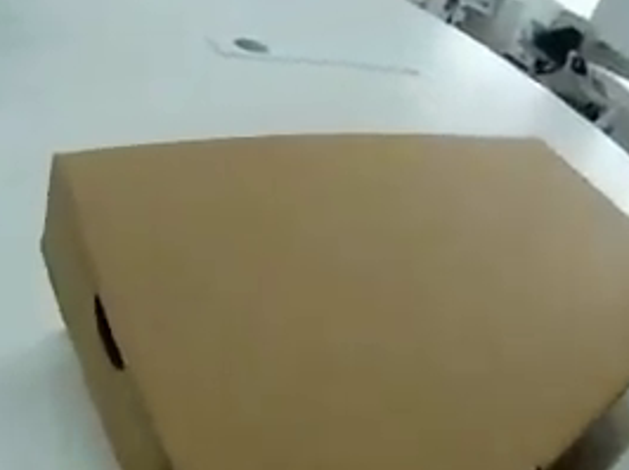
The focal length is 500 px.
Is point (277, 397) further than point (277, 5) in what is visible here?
No

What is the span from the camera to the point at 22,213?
24.6 centimetres

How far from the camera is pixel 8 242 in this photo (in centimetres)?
22.8

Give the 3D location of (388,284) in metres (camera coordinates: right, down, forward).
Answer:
(0.022, 0.015, 0.148)

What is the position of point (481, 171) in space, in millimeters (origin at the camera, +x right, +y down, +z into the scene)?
(79, -32, 229)

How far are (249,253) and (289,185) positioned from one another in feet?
0.123

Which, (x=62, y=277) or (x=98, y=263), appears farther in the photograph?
(x=62, y=277)

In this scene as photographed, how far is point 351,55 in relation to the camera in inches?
24.61

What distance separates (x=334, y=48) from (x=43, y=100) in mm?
396

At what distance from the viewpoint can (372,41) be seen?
72.1 centimetres

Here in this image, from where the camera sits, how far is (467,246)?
17.8 centimetres

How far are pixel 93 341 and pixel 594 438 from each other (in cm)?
27.3

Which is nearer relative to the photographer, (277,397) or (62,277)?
(277,397)

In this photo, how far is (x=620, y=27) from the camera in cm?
422.1

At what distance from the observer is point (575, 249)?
0.690 feet

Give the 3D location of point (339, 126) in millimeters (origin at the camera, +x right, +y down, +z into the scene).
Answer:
(22, -97, 441)

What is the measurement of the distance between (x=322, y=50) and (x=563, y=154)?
13.79 inches

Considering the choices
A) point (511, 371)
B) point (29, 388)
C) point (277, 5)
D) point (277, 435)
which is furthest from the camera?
point (277, 5)

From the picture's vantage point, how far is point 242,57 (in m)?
0.505

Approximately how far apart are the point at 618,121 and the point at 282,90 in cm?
244.5

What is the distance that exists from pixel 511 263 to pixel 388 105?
0.372m

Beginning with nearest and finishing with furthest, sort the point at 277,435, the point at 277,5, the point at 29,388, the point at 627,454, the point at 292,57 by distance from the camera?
1. the point at 277,435
2. the point at 29,388
3. the point at 627,454
4. the point at 292,57
5. the point at 277,5

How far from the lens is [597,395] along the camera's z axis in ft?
0.477
